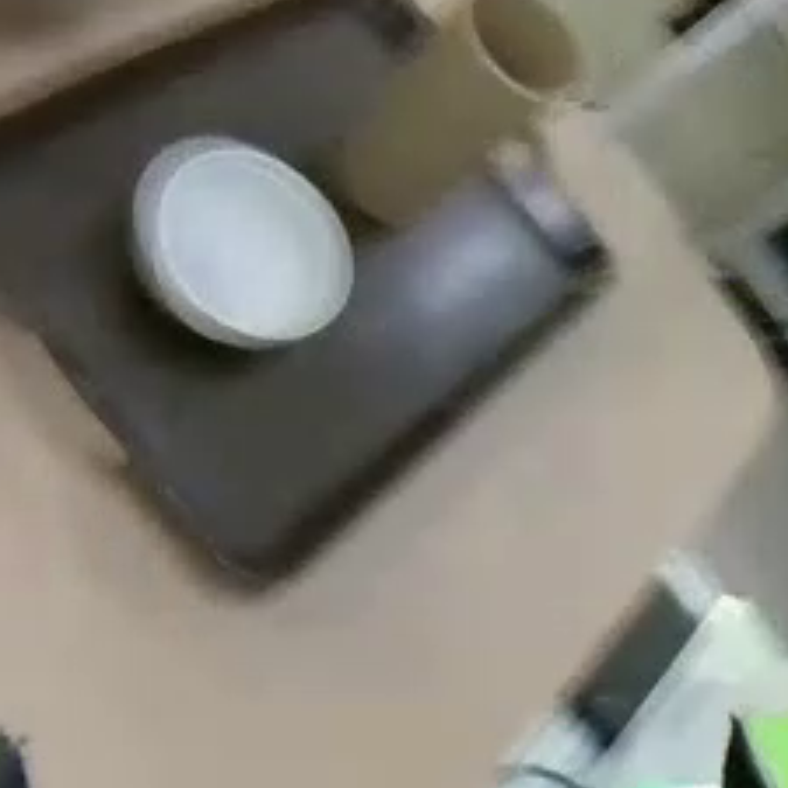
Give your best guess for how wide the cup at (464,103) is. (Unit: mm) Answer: 64 mm
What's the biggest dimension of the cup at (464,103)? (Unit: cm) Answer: 17.0 cm
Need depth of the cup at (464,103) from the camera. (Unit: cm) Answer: 67.9 cm
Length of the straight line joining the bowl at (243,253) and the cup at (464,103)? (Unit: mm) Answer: 145 mm
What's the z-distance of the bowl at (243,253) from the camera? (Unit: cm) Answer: 67.7 cm
